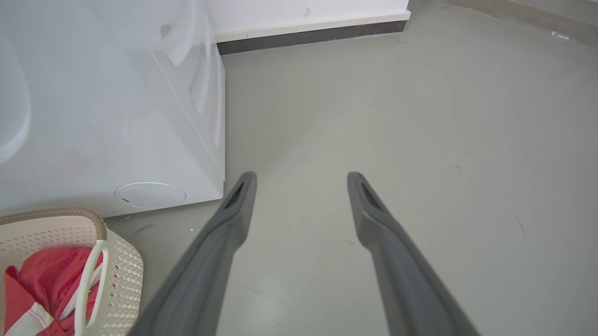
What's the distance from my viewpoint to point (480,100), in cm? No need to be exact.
65 cm.
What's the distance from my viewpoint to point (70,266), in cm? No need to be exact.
39 cm.
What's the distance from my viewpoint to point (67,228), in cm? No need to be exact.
36 cm.
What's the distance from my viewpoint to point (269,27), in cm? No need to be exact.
78 cm.
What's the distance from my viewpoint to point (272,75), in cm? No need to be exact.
75 cm.
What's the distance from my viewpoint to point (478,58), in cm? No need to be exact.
76 cm.
